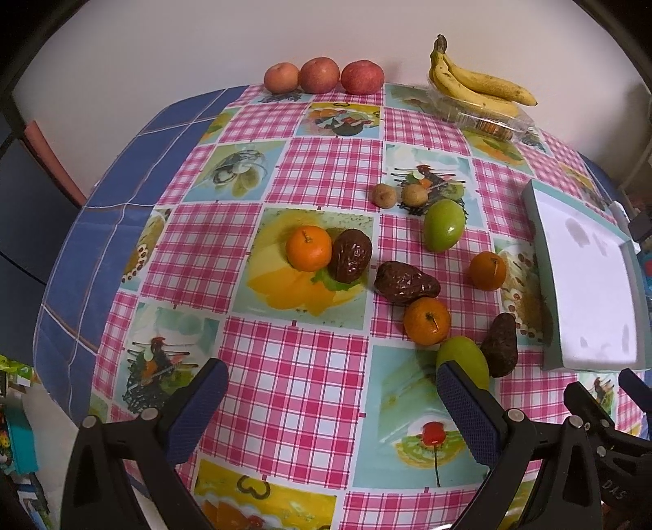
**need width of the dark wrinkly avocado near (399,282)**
approx. 3.1 cm

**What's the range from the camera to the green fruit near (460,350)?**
approx. 15.5 cm

